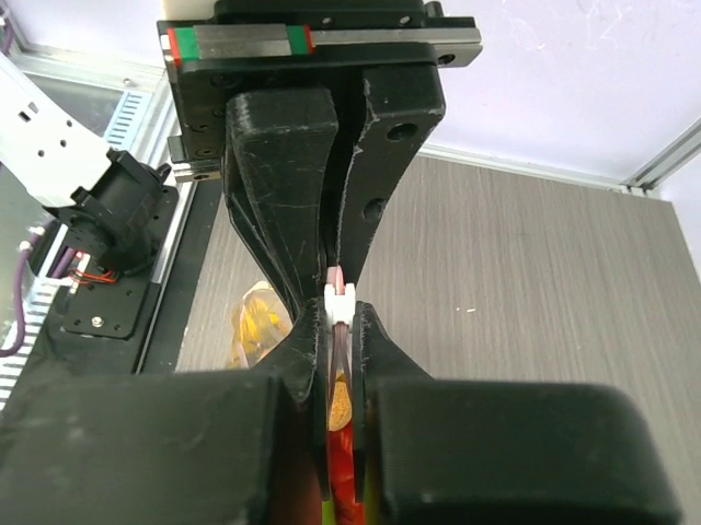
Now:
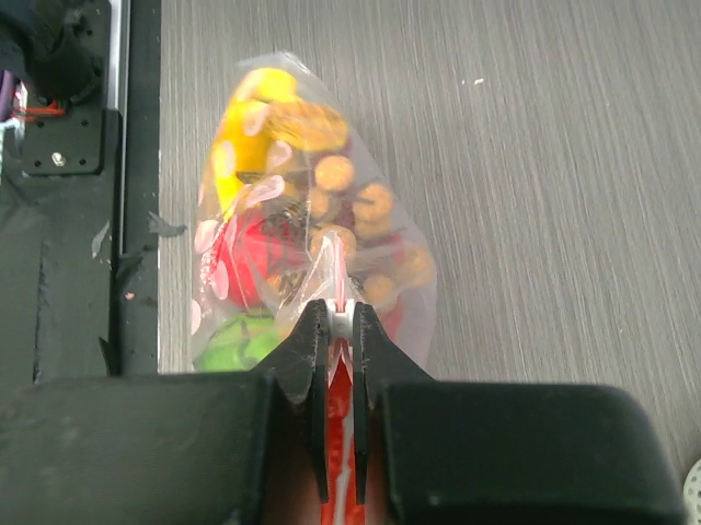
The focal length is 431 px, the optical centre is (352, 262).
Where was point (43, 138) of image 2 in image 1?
[89, 300]
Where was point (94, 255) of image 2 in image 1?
hidden
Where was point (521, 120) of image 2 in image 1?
[504, 351]
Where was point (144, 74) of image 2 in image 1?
[190, 257]
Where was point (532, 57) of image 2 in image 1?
[517, 296]
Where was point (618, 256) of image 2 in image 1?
hidden
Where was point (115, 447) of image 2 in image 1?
on the gripper
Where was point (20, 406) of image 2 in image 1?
on the gripper
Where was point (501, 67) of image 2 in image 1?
[490, 301]
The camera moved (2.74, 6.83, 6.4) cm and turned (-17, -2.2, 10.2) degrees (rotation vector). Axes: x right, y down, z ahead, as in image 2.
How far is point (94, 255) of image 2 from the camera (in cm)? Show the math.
Same point in image 1: hidden, so can't triangulate
Depth ~ 38.7 cm
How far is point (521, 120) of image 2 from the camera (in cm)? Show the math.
Same point in image 1: (504, 351)
Lens distortion: small
Without the rotation = (504, 351) rotated by (17, 2.2, -10.2) degrees = (524, 193)
Parallax in y = 193 - 120 = 73 px
Pixels from centre = 193 - 262 = -69 px
Depth = (focal length * move down - pixels from centre * move ahead) / parallax = (431 * 6.83 - (-69) * 6.4) / 73 = (2943.73 - (-441.6)) / 73 = 3385.33 / 73 = 46.4 cm
